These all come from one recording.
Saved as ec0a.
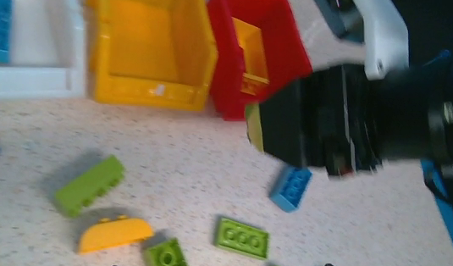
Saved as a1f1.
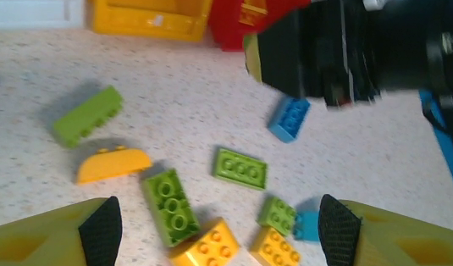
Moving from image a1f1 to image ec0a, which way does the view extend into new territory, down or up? up
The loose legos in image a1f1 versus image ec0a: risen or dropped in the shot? risen
